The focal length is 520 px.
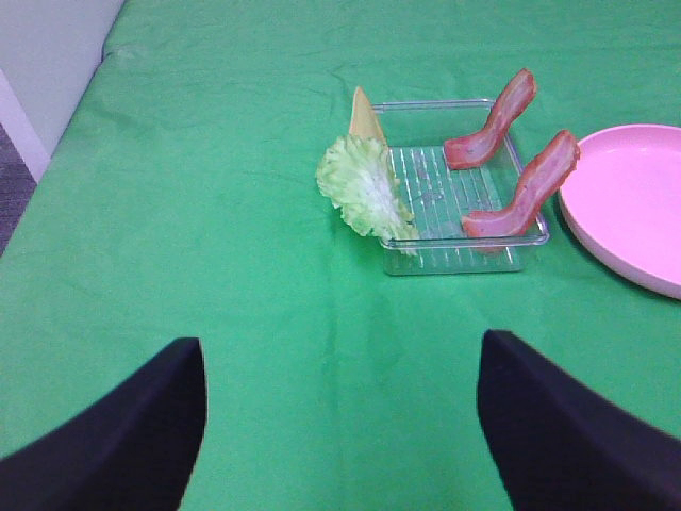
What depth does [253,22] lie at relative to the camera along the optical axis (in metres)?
0.76

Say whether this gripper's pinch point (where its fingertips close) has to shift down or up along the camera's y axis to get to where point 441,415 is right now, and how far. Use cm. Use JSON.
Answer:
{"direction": "down", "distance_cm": 9.7}

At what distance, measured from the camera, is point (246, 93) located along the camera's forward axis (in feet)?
2.10

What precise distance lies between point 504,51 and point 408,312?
1.449 feet

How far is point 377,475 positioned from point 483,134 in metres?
0.34

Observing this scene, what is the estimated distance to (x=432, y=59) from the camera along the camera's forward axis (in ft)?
2.27

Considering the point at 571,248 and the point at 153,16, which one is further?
the point at 153,16

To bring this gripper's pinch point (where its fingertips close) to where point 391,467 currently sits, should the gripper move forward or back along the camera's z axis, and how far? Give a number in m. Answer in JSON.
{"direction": "forward", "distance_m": 0.226}

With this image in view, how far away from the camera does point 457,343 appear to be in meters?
0.41

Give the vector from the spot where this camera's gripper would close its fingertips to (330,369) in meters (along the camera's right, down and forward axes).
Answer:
(-0.006, 0.072, 0.273)

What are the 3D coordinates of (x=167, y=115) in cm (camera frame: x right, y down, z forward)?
(-19.8, -13.5, 61.2)

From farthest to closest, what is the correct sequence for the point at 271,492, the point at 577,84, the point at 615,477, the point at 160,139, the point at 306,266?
the point at 577,84 > the point at 160,139 > the point at 306,266 > the point at 271,492 > the point at 615,477

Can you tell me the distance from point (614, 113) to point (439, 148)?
214mm

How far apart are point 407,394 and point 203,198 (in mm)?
274

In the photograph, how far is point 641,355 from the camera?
0.40 meters

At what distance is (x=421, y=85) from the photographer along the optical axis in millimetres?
649

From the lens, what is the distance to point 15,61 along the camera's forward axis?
51.7 cm

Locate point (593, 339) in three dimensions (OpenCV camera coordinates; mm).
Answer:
(197, 83, 409)

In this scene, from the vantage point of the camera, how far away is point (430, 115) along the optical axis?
0.55 m

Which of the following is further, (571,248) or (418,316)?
(571,248)

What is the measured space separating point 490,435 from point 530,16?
78.0 centimetres

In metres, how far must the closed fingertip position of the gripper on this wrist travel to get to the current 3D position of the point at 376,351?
0.29

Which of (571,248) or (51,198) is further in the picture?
(51,198)

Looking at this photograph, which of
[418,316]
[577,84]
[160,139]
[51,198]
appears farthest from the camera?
[577,84]

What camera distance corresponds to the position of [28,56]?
0.54 meters

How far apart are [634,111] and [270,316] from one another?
48.1 centimetres

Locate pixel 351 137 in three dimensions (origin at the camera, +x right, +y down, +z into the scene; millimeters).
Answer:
(12, -83, 462)
